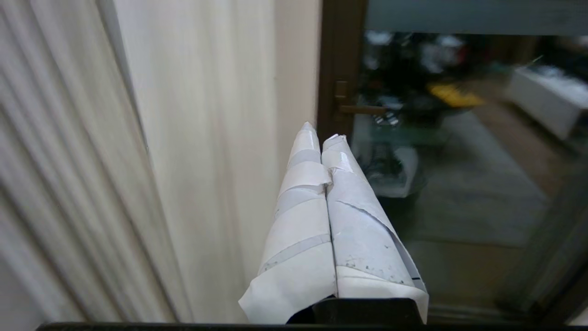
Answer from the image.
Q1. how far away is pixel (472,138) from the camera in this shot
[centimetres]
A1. 88.4cm

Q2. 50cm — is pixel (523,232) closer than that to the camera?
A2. no

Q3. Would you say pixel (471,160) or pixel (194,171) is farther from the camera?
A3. pixel (471,160)

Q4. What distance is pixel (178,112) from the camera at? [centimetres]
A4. 59.7cm

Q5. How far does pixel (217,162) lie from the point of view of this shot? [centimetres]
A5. 70.5cm

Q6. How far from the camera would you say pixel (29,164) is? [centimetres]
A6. 62.6cm

